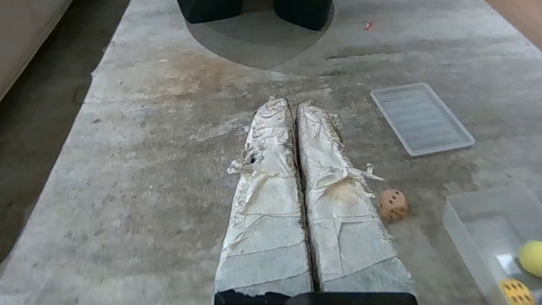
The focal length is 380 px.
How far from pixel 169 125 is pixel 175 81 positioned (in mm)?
217

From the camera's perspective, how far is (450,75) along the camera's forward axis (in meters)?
1.196

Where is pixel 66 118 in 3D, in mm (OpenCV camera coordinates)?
(-626, -105, 1121)

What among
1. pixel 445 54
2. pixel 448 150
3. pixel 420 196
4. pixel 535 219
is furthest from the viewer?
pixel 445 54

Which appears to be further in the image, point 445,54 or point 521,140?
point 445,54

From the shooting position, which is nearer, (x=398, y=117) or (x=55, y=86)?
(x=398, y=117)

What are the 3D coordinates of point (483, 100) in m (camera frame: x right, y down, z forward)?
(0.621, -0.152, 1.101)

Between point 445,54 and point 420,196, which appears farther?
point 445,54

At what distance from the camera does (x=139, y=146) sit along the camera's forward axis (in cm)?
103.1

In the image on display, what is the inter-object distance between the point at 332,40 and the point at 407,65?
28.7 centimetres

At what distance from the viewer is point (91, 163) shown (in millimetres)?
993

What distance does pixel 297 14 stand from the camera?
4.639 feet

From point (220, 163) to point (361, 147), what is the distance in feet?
1.215

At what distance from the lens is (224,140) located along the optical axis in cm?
103.2

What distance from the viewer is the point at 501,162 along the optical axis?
94.0 centimetres

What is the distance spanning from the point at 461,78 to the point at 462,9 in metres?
0.490

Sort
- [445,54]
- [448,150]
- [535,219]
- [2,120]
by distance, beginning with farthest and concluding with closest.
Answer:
[445,54], [2,120], [448,150], [535,219]

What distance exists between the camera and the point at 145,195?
0.914 meters

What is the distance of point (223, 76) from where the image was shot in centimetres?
123.4

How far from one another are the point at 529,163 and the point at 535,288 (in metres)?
0.341

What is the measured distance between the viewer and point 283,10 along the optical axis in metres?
1.454

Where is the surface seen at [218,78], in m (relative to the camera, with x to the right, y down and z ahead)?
(-0.176, -0.246, 1.230)

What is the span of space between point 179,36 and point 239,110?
1.728ft
